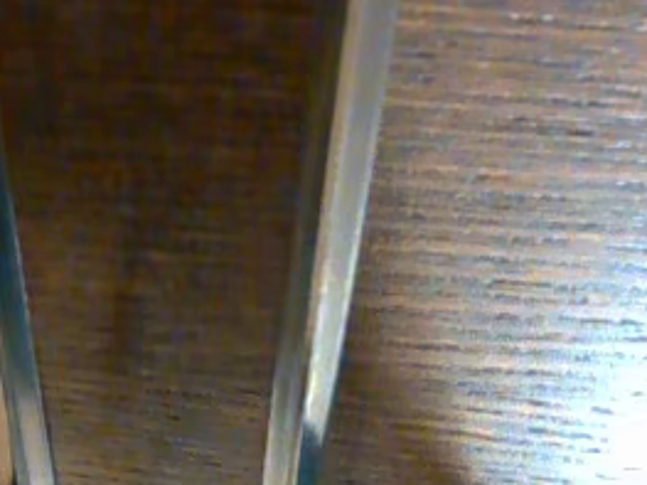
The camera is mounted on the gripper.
> What's the depth to the surface at (476,439) in m? Tell me briefly.
Along the camera's viewing axis, the surface at (476,439) is 0.092 metres out.
> Report the depth value at the surface at (485,205). [m] Tell me briefly.
The camera is separated from the surface at (485,205) by 0.080 metres.
> Could you estimate how far the surface at (126,407) is from the camera in m? Tell me briefly.
The depth of the surface at (126,407) is 0.085 metres.
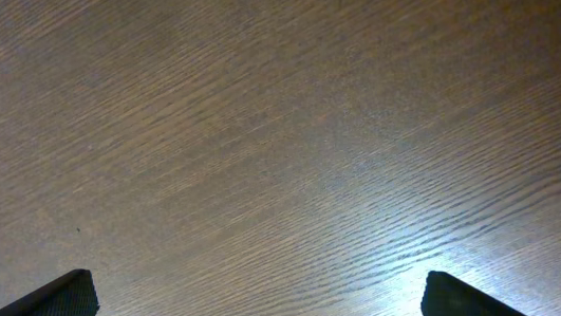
> What's the depth to the surface at (334,121) in m? Tell me briefly.
Along the camera's viewing axis, the surface at (334,121) is 0.244 metres out.
> Report the depth value at the surface at (417,221). [m] Tell me briefly.
The camera is separated from the surface at (417,221) by 0.258 metres.
> Could you estimate how far the surface at (77,168) is from the camera in m? Tell me briefly.
The depth of the surface at (77,168) is 0.239 metres.
